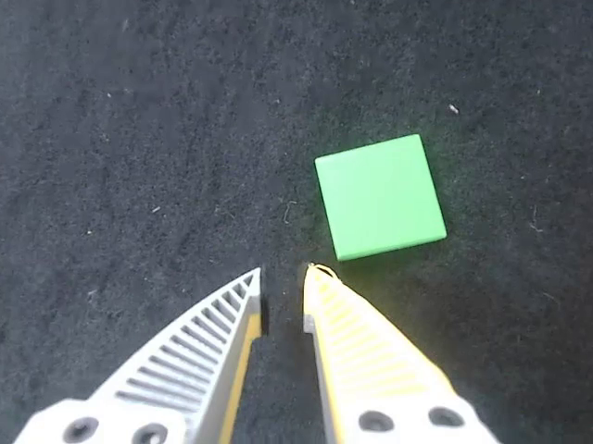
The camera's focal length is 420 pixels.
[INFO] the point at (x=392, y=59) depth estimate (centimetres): 15
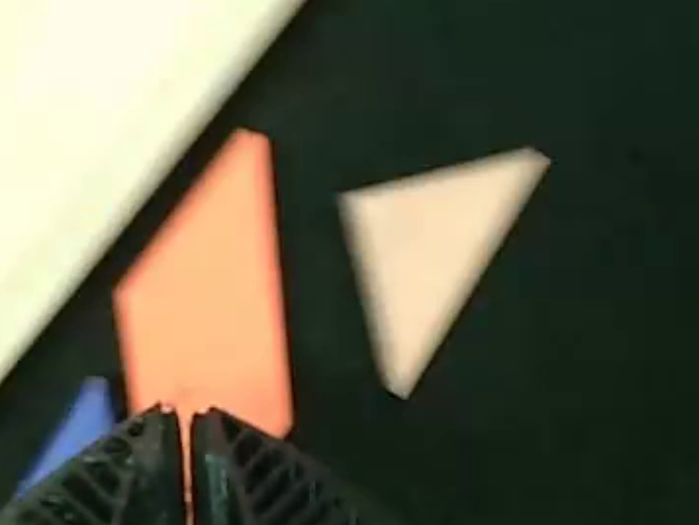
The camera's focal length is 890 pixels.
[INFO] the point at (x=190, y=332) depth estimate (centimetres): 15
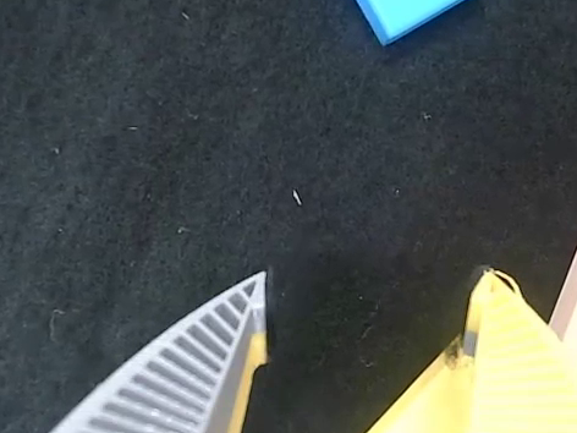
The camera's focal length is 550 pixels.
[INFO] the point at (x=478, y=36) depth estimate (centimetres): 15
